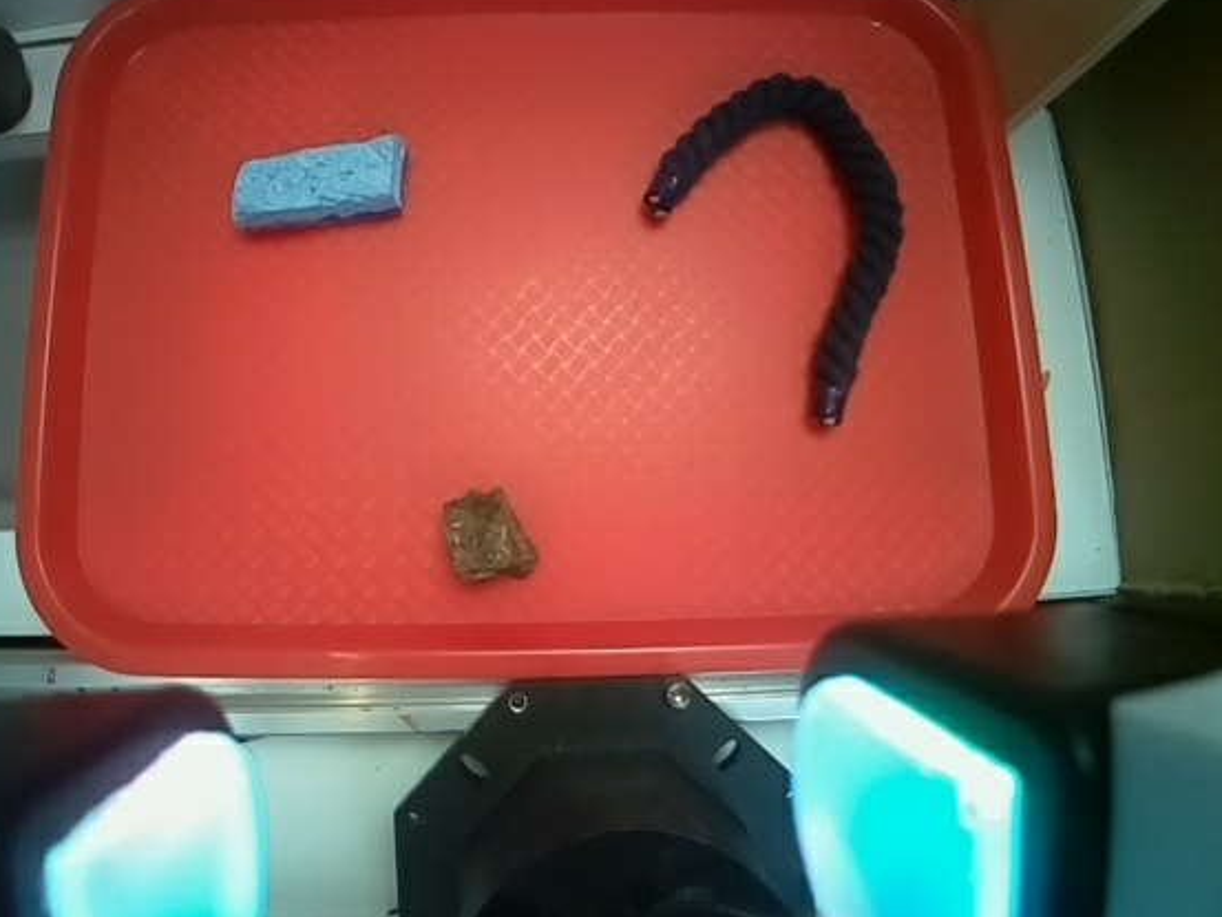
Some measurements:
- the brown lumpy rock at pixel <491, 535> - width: 33 mm
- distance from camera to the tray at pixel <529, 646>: 275 mm
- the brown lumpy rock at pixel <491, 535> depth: 282 mm
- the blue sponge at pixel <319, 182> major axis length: 72 mm
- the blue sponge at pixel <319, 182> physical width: 31 mm
